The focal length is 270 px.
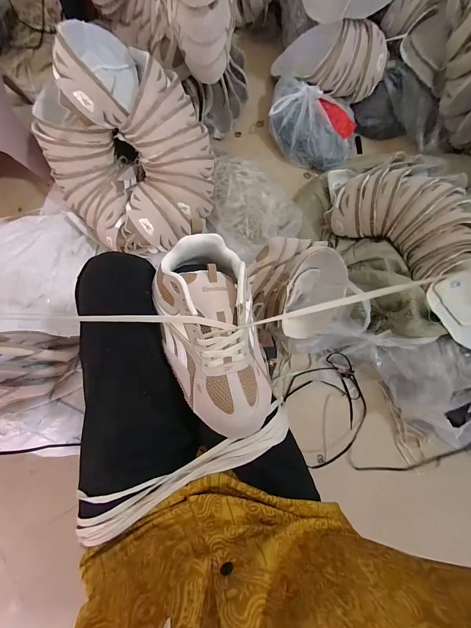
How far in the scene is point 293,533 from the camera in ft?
0.95

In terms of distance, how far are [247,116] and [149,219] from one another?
1.732ft

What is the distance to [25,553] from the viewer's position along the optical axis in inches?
24.93

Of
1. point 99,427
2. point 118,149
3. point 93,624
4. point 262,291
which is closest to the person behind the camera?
point 93,624

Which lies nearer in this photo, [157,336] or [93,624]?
[93,624]

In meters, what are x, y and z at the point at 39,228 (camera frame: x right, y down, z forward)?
(-0.497, -0.218, 0.674)

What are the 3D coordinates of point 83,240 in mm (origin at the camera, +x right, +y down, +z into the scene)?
(-395, -191, 691)

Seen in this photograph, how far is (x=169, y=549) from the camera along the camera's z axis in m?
0.28

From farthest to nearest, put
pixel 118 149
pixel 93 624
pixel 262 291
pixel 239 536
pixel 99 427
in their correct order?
pixel 118 149 > pixel 262 291 > pixel 99 427 > pixel 239 536 > pixel 93 624

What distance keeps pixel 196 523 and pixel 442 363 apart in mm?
592

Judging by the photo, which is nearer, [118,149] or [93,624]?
[93,624]

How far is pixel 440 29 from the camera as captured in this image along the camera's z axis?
68.2cm

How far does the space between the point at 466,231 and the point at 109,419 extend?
0.77 meters

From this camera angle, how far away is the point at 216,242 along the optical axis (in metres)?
0.36

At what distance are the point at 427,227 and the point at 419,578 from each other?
0.62 meters

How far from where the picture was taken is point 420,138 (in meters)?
0.79

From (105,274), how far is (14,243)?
1.545ft

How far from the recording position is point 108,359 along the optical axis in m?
0.33

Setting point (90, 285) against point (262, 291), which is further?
point (262, 291)

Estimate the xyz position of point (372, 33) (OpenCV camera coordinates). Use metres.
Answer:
(0.354, -0.722, 0.685)

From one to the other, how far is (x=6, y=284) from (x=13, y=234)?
0.472 feet

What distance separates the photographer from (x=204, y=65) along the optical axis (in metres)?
0.57

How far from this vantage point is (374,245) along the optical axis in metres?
0.68
